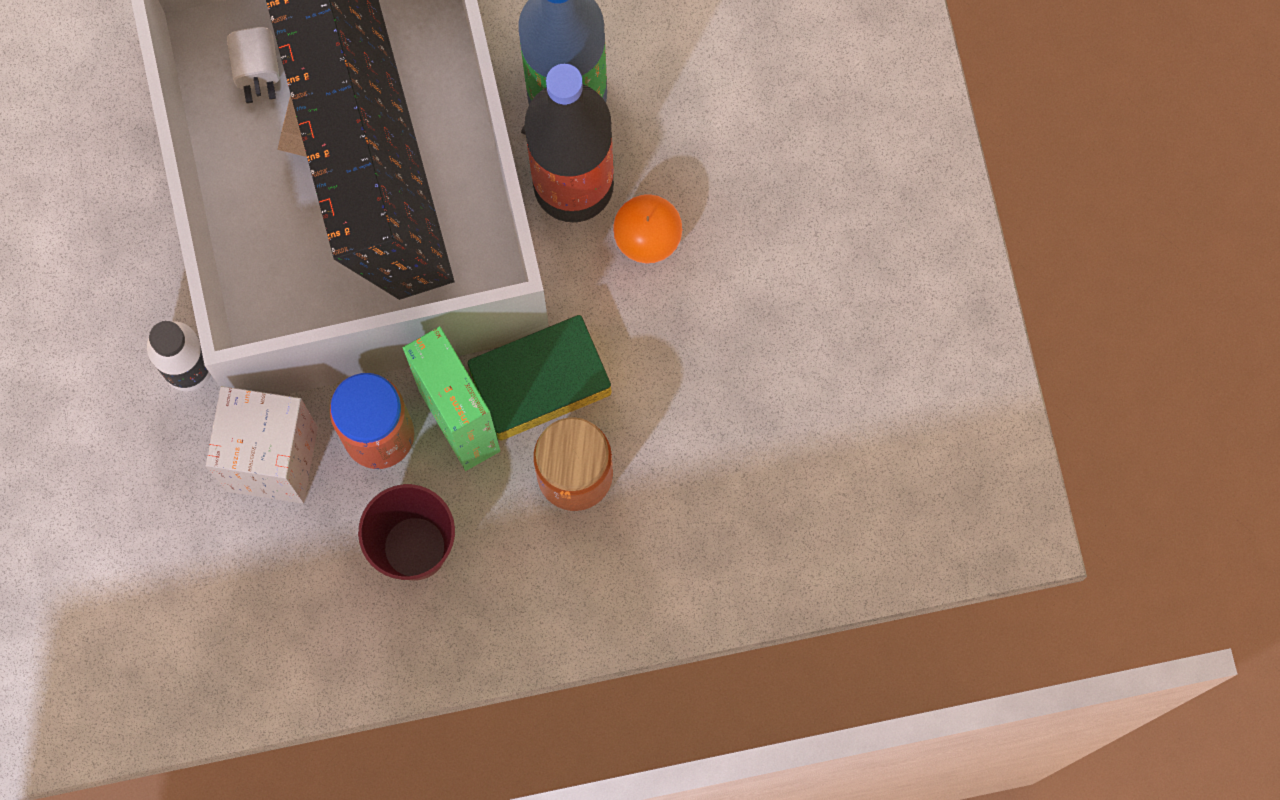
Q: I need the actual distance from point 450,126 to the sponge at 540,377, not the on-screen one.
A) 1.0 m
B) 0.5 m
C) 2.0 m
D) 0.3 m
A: D
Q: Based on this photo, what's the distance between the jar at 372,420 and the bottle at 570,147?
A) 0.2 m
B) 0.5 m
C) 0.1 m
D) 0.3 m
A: D
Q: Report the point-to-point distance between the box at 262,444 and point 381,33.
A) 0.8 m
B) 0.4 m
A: B
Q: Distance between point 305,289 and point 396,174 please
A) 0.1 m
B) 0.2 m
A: B
